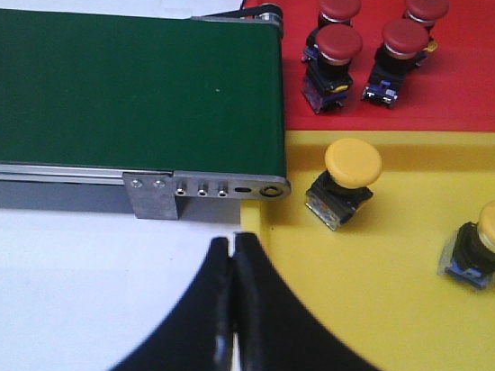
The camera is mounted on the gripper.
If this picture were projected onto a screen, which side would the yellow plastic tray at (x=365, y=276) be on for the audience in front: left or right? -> right
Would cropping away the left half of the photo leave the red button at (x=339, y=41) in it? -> yes
